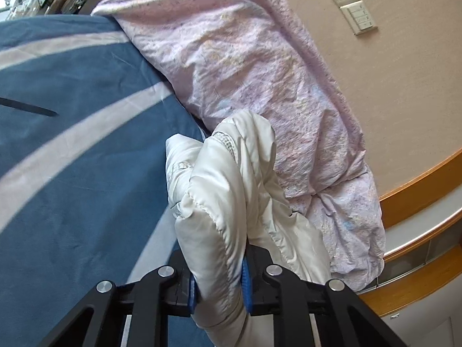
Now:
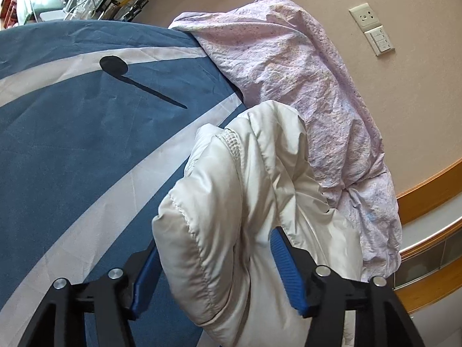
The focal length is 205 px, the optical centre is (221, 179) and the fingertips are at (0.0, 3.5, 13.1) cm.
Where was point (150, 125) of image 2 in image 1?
out of view
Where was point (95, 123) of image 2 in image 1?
out of view
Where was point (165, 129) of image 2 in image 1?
[8, 157]
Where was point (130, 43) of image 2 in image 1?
[8, 44]
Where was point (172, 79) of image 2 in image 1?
[50, 77]
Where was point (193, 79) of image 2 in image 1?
[89, 71]
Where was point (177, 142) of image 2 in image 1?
[23, 171]
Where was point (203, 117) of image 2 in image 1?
[82, 123]
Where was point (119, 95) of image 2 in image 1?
out of view
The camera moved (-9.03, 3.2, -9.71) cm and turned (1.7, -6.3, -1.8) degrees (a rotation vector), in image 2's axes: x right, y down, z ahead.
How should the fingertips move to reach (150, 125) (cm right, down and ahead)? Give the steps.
Same point in image 1: out of view, so can't triangulate
Estimated depth ≈ 18.9 cm
Right of the camera ≈ -7.0 cm
Down from the camera ≈ -5.4 cm
Offset = (right, down, depth) − fingertips = (-7.0, -5.4, 18.9) − (0.0, 3.5, 13.1) = (-7.0, -8.9, 5.8) cm
If I closed now, would that point be between the fingertips? no
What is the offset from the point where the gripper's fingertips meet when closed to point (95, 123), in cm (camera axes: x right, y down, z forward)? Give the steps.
Same point in image 1: out of view, so can't triangulate
Estimated depth ≈ 13.8 cm
Right of the camera ≈ -10.1 cm
Down from the camera ≈ -4.5 cm
Offset = (right, down, depth) − fingertips = (-10.1, -4.5, 13.8) − (0.0, 3.5, 13.1) = (-10.1, -8.0, 0.7) cm
If I closed now, would that point be between the fingertips? no
